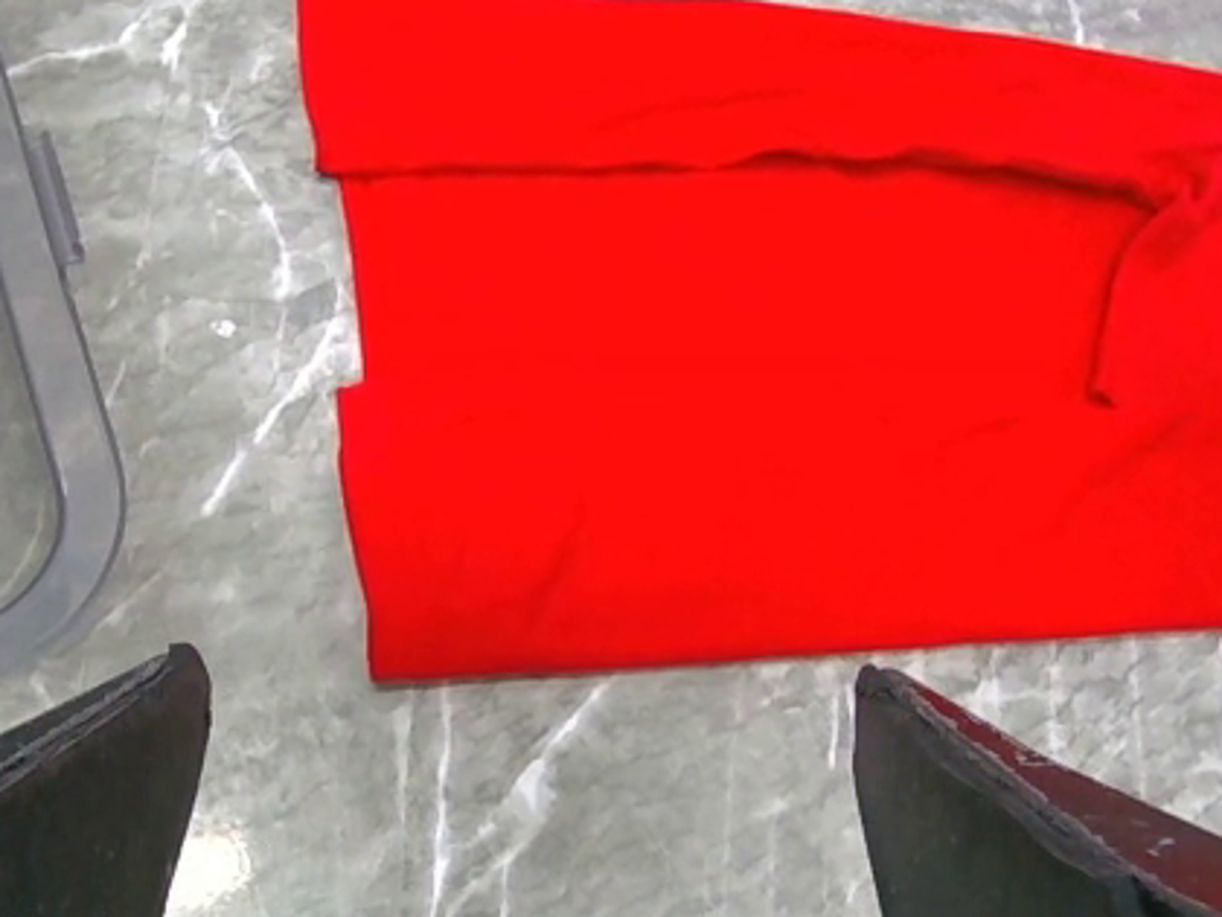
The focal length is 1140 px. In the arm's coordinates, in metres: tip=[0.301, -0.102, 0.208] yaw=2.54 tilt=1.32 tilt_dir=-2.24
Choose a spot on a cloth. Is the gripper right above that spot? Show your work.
Cloth: pixel (792, 333)
Where the gripper would land: (378, 892)
Offset right in the picture: about 0.134 m
Offset up in the picture: about 0.206 m
Picture right, in the arm's axes = (cos(yaw), sin(yaw)) = (cos(2.54), sin(2.54)) = (-0.824, 0.566)
Picture up, in the arm's axes = (-sin(yaw), cos(yaw)) = (-0.566, -0.824)
Move = offset right * picture right + offset up * picture up = 0.134 * (-0.824, 0.566) + 0.206 * (-0.566, -0.824) = (-0.227, -0.094) m
New position = tip + move = (0.301, -0.102) + (-0.227, -0.094) = (0.074, -0.196) m
Distance to move = sqrt((-0.227)^2 + (-0.094)^2) = 0.246 m
Lined up (within 0.02 m)? 0.246 >= 0.02, so no
